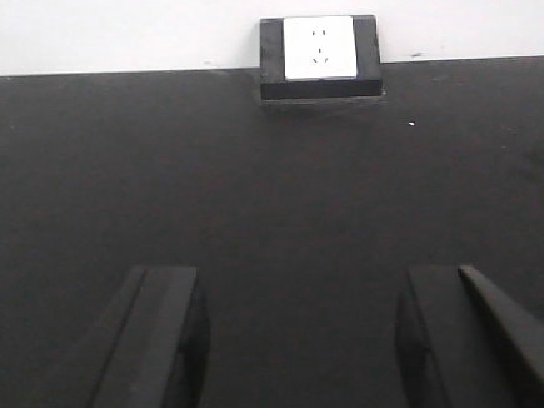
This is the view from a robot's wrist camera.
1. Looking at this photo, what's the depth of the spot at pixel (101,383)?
Roughly 8.7 centimetres.
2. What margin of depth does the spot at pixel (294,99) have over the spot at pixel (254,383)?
Roughly 29.2 centimetres.
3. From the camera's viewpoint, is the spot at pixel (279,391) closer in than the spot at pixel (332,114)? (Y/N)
Y.
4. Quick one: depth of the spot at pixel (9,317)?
Roughly 49.8 centimetres.
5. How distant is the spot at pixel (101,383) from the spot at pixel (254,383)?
Roughly 36.4 centimetres.
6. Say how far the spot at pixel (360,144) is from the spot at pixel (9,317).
Roughly 36.6 centimetres.
